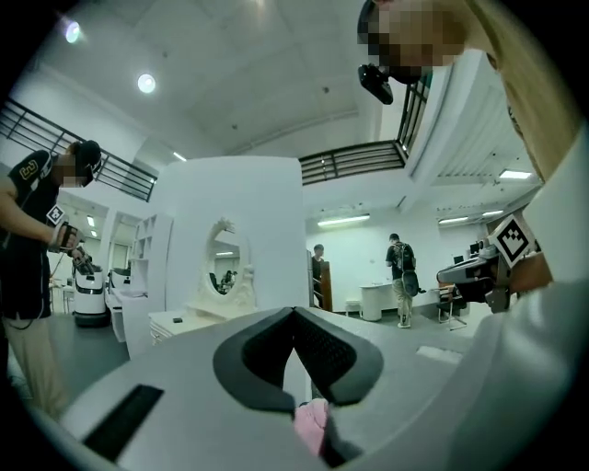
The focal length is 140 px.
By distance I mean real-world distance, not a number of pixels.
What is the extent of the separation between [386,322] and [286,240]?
2980 millimetres

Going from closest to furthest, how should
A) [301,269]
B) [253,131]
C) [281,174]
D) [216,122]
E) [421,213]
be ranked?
[301,269] → [281,174] → [421,213] → [216,122] → [253,131]

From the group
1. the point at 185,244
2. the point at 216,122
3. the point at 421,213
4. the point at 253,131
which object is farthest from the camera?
the point at 253,131

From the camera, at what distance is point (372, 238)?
10.759 feet

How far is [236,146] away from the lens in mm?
5110

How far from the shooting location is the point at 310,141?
4.88m

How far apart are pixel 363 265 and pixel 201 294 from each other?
3.35 m

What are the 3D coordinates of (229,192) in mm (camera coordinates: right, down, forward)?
(-650, -442, 1278)

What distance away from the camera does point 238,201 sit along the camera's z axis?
120.4 cm

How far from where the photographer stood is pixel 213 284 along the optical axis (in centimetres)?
111.1

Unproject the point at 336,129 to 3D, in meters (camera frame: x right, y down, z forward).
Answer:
(1.568, -4.082, 4.369)

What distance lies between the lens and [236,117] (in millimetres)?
3728

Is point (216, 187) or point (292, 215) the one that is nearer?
point (292, 215)

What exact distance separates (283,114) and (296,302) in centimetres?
566.8

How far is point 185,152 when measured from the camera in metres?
4.06

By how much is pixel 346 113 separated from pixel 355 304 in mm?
6121

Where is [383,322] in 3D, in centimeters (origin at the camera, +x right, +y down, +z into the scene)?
(186.2, 180.6, 236.5)

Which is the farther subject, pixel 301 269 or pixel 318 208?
pixel 318 208

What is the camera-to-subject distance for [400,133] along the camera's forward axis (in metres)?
2.22

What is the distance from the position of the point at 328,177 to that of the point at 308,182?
1.407 ft

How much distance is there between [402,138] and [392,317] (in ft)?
13.15

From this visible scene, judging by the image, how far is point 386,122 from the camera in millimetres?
2873

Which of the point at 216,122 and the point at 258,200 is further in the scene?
the point at 216,122
